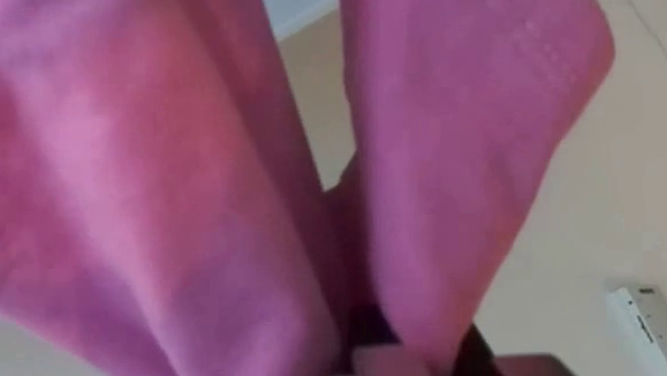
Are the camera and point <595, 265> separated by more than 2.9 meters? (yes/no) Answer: no
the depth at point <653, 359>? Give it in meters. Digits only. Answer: 1.09
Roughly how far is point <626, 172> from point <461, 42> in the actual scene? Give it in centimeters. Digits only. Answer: 130
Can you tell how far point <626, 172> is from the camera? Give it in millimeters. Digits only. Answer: 1375
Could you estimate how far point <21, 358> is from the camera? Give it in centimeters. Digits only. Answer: 71
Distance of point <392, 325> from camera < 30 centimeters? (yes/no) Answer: yes
